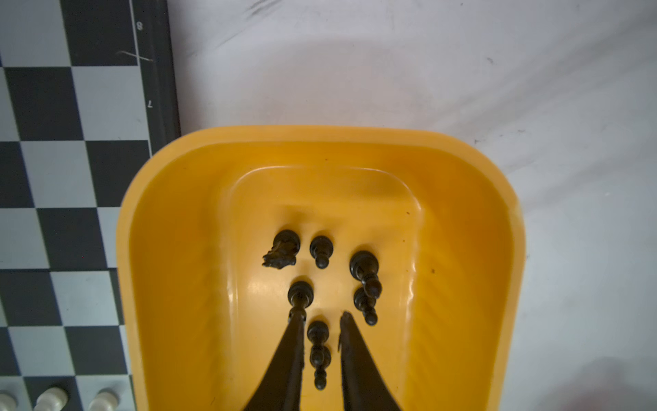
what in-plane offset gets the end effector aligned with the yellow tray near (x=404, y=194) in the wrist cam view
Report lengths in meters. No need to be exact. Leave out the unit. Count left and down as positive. [-0.06, -0.02]
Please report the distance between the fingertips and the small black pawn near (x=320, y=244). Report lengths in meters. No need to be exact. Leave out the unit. 0.06
